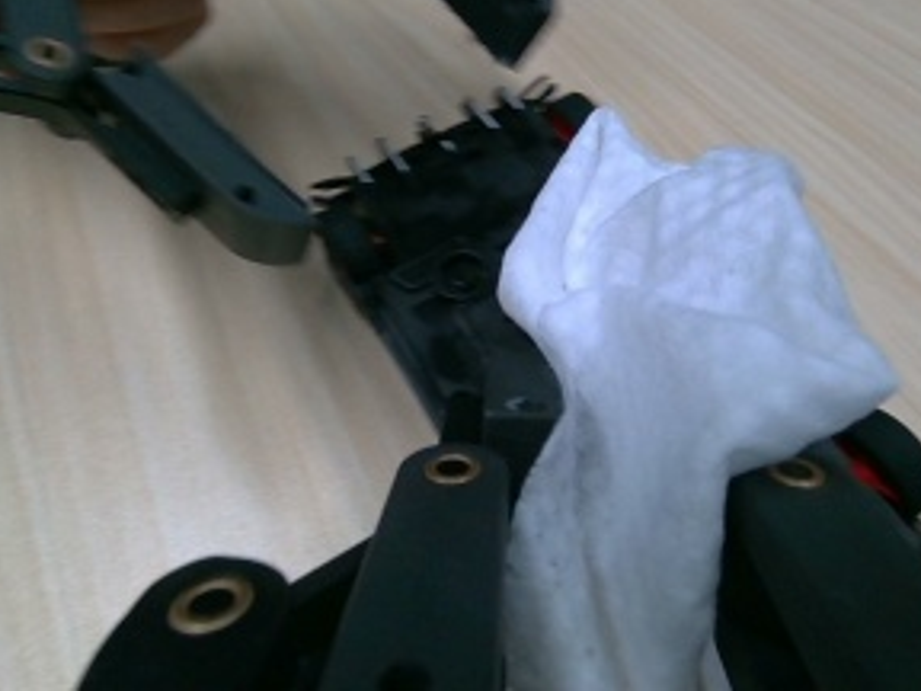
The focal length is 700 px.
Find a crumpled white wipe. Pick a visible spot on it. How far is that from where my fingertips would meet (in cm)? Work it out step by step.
Where the fingertips would meet: pixel (568, 360), depth: about 11.2 cm
Crumpled white wipe: pixel (666, 340), depth: about 7.7 cm
Ahead = object depth - fingertip depth = 7.7 - 11.2 = -3.5 cm
Right of the fingertips: about 0.8 cm
Down from the fingertips: about -0.5 cm
Total distance = sqrt(ahead^2 + right^2 + down^2) = sqrt((-3.5)^2 + 0.8^2 + (-0.5)^2) = 3.6 cm
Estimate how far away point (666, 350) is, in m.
0.076
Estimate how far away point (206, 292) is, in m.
0.174
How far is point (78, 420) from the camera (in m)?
0.152
